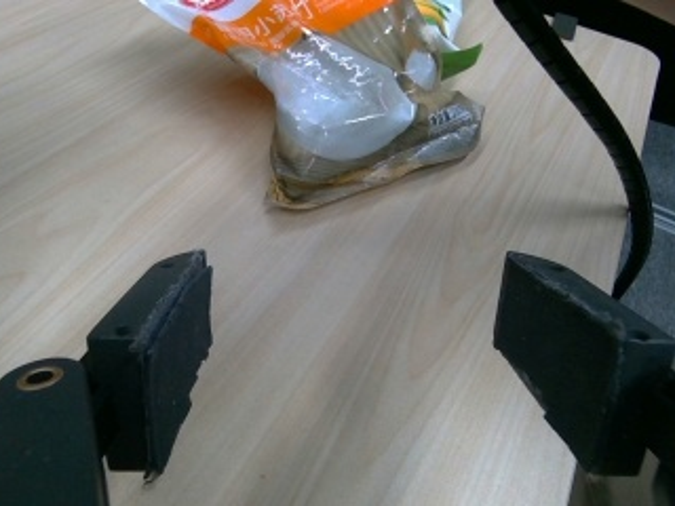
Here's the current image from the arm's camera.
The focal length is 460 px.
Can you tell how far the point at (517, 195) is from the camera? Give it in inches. 10.6 inches
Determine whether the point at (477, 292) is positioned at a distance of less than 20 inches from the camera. yes
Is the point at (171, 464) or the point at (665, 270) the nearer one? the point at (171, 464)
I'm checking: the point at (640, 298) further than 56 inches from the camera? no
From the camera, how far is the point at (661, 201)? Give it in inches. 50.1 inches
